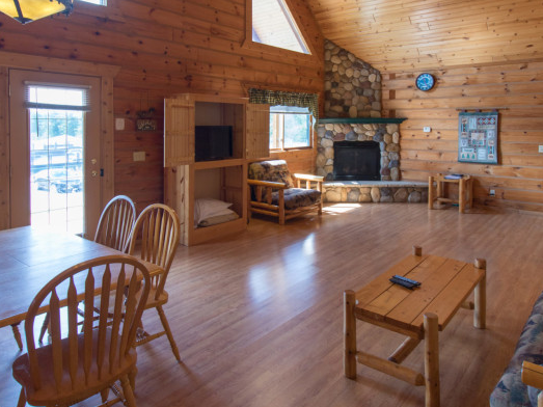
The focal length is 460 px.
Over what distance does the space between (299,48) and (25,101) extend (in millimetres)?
4966

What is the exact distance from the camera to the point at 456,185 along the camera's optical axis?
8035mm

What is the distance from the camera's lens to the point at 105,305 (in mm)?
1745

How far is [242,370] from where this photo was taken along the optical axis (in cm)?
262

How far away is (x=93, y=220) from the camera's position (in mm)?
4951

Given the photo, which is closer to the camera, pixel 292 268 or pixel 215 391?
pixel 215 391

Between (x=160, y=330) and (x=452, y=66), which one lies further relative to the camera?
(x=452, y=66)

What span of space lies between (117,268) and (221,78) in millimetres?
4592

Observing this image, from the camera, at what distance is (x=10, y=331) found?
3.11 meters

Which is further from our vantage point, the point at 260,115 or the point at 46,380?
the point at 260,115

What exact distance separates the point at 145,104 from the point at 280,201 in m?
2.23

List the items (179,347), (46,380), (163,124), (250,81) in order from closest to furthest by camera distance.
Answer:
(46,380)
(179,347)
(163,124)
(250,81)

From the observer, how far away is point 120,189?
17.3 ft

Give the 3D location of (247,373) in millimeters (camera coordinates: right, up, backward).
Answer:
(-134, -962, -2589)

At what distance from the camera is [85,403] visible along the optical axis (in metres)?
2.34

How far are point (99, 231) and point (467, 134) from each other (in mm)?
6604

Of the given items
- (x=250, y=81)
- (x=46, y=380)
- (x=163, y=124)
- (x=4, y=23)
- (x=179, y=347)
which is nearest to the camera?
(x=46, y=380)

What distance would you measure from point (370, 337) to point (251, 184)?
4090 millimetres

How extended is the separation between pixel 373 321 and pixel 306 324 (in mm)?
923

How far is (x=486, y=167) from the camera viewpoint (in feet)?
25.2

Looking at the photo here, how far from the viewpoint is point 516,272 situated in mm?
4299

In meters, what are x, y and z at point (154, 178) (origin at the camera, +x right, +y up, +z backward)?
(-1.42, 0.31, -5.62)

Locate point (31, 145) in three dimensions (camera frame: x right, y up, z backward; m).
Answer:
(-2.25, 0.54, -4.40)
